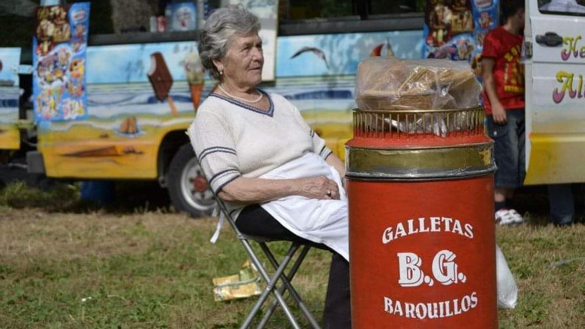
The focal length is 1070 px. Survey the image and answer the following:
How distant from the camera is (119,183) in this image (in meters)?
10.5

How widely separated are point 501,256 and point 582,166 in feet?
11.7

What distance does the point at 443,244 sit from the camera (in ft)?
11.0

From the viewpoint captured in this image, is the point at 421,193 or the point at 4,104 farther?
the point at 4,104

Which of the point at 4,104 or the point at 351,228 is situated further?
the point at 4,104

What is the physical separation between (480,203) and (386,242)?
324mm

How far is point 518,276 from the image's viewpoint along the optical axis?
6.11 metres

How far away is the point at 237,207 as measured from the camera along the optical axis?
14.6 ft

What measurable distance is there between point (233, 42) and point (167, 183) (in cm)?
424

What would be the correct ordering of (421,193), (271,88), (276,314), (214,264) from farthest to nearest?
(271,88) > (214,264) > (276,314) > (421,193)

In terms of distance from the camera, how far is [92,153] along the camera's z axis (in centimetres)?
876

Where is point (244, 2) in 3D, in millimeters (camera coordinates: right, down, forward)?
(-365, -1247, 8258)

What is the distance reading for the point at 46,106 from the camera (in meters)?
8.83

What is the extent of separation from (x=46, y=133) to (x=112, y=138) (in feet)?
2.01

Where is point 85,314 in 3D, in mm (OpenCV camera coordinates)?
(-1120, 809, 5812)

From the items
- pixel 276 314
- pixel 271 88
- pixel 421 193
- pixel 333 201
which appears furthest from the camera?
pixel 271 88

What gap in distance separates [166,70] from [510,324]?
412cm

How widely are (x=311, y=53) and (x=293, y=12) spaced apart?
18.4 inches

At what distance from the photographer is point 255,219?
4426 mm

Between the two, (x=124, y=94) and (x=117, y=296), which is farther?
(x=124, y=94)

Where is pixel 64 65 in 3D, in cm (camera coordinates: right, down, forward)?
(-185, -81, 873)

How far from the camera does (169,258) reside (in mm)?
7207

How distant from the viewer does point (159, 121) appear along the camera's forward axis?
8.51m
